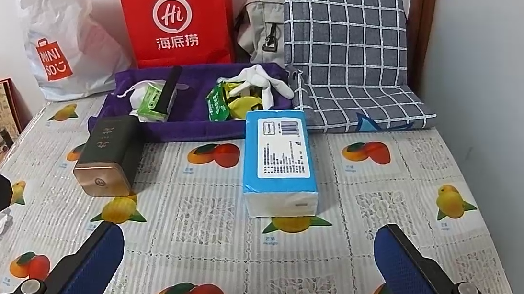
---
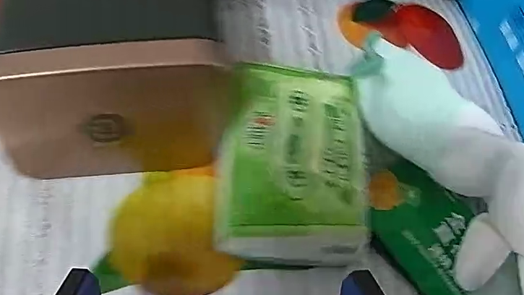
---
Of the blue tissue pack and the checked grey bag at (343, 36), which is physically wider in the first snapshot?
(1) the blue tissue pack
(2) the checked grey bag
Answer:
2
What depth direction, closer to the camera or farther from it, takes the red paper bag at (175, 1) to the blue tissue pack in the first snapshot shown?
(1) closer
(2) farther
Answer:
1
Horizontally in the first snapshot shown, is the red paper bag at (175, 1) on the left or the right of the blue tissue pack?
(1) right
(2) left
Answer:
2
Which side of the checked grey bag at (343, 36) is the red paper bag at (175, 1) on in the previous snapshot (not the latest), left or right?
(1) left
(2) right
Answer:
1
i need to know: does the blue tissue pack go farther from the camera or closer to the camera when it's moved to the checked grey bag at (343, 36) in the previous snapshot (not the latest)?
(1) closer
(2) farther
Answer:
2
